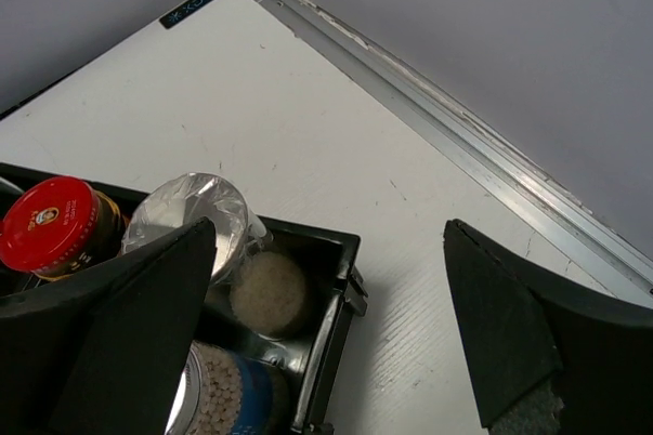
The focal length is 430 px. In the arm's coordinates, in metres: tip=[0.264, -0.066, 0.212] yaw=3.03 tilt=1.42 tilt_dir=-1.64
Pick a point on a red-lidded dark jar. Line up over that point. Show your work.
Red-lidded dark jar: pixel (63, 226)
Where the gripper would land: (398, 336)
Error right in the image ≈ -0.189 m
Error up in the image ≈ 0.044 m
Image right, in the arm's axes = (cos(yaw), sin(yaw)) = (cos(3.03), sin(3.03)) = (-0.994, 0.111)
Image up, in the arm's axes = (-sin(yaw), cos(yaw)) = (-0.111, -0.994)
Move = error right × image right + error up × image up = -0.189 × (-0.994, 0.111) + 0.044 × (-0.111, -0.994) = (0.183, -0.065) m
New position = tip + move = (0.264, -0.066) + (0.183, -0.065) = (0.447, -0.131) m
Distance to move = √(0.183² + (-0.065)²) = 0.194 m
Lined up before the move (within 0.02 m)? 0.194 ≥ 0.02, so no
